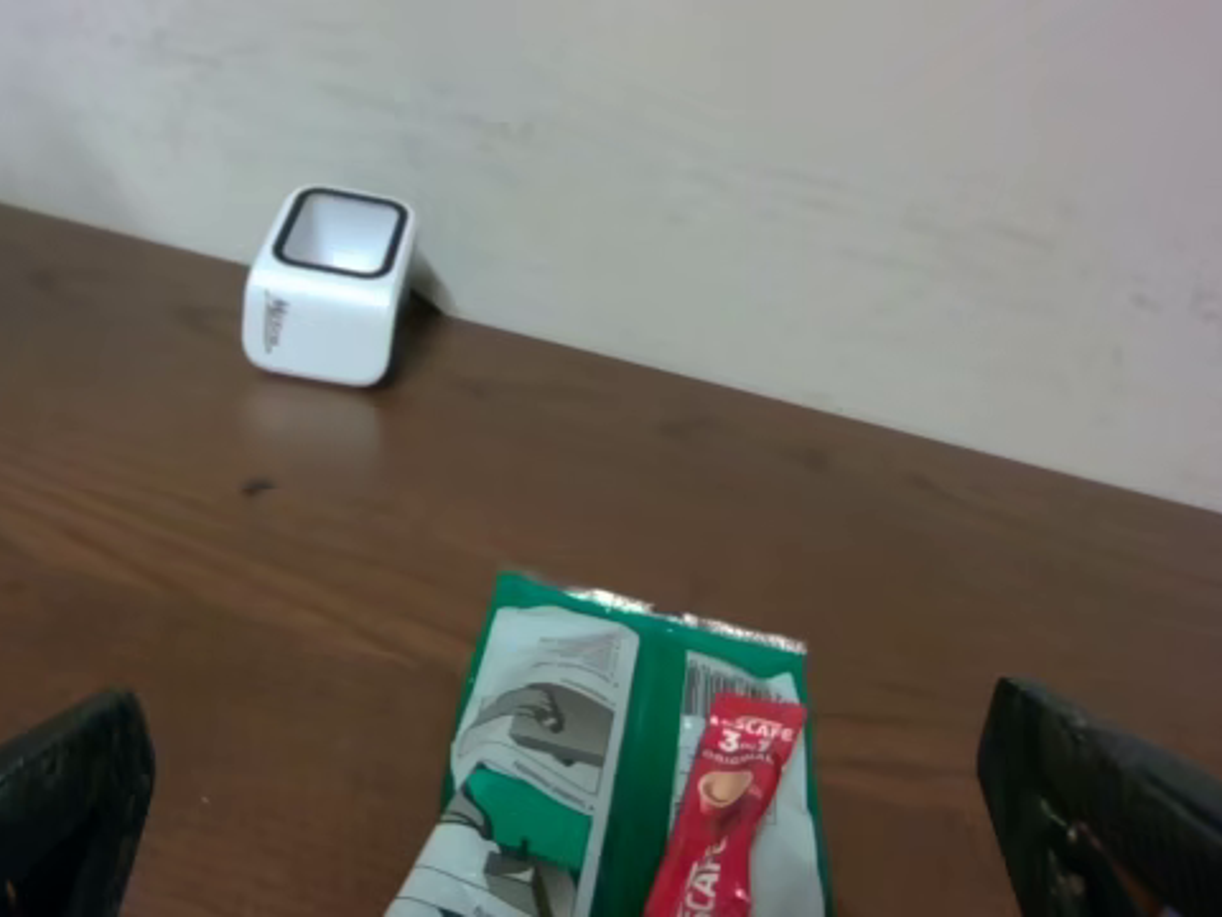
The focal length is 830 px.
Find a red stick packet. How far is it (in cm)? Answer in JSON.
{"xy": [752, 727], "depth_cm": 29.3}
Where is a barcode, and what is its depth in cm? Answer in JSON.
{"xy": [706, 683], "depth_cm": 32.3}
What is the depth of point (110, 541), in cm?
35.4
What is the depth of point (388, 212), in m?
0.537
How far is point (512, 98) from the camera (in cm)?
55.1
